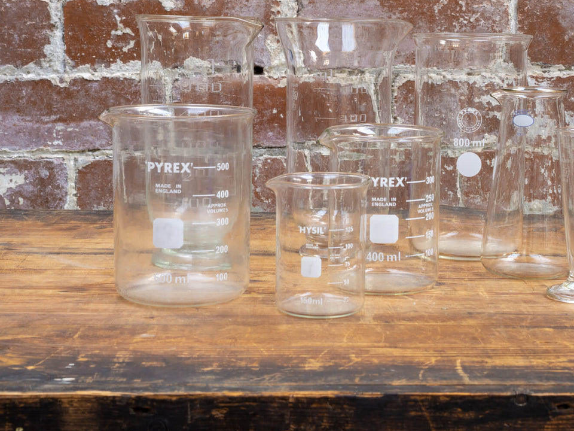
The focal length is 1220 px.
How much length does the conical flask located at (527, 187) have?
14.0 centimeters
Next: the conical flask located at (527, 187) or the weathered brick located at (121, 27), which is closer to the camera?
the conical flask
Compute the real length of the beaker rim located at (176, 112).
10.6 centimeters
